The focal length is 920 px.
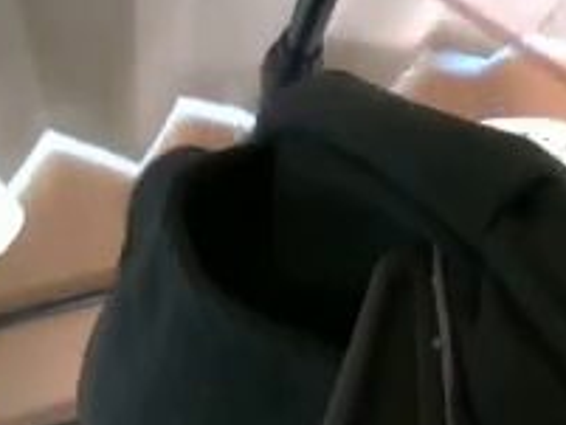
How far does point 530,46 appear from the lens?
1.378 m

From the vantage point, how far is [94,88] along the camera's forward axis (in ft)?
4.018

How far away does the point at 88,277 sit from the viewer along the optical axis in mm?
1305

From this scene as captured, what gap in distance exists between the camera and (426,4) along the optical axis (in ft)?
4.029

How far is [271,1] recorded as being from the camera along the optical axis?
109.9cm

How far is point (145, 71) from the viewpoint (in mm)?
1208

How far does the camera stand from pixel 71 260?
1.311m

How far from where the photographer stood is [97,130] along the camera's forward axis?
1338mm

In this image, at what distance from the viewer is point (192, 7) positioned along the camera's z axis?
3.557 ft
